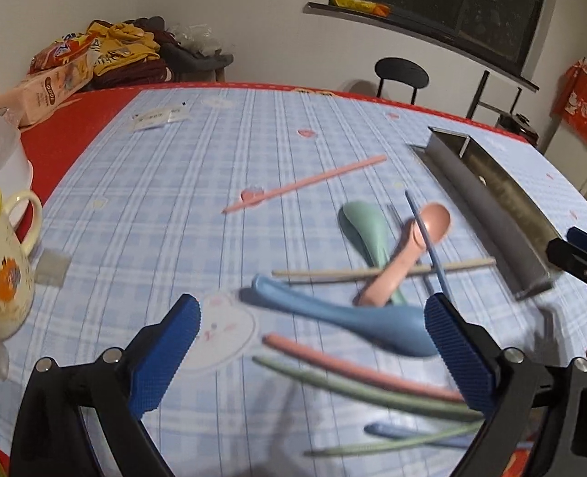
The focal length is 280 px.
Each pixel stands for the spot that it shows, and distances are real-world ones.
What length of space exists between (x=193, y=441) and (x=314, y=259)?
0.527 feet

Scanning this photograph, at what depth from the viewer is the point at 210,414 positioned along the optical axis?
135 mm

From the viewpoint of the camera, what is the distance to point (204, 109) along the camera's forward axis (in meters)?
0.394

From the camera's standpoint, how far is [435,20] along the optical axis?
3.285 ft

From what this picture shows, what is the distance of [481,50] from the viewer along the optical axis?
1.113 metres

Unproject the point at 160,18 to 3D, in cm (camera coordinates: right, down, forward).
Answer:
(-53.8, -82.8, 74.4)

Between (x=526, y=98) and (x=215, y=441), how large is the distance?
2.157 metres

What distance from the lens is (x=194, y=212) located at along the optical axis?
243mm

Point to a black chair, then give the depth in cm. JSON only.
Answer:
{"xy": [400, 75], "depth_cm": 98.2}

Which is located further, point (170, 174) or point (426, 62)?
point (426, 62)

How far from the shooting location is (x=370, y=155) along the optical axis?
0.353 metres

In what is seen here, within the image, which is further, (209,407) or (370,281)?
(370,281)

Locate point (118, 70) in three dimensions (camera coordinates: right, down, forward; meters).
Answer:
(-0.447, -0.401, 0.505)

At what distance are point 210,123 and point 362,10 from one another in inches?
41.43

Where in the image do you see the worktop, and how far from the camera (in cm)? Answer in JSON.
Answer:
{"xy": [176, 200], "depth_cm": 24.9}

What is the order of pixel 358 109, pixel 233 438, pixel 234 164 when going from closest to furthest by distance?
pixel 233 438
pixel 234 164
pixel 358 109

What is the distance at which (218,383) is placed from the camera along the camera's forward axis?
14.9 centimetres

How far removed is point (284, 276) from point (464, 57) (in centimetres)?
157.7

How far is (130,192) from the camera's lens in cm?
24.9
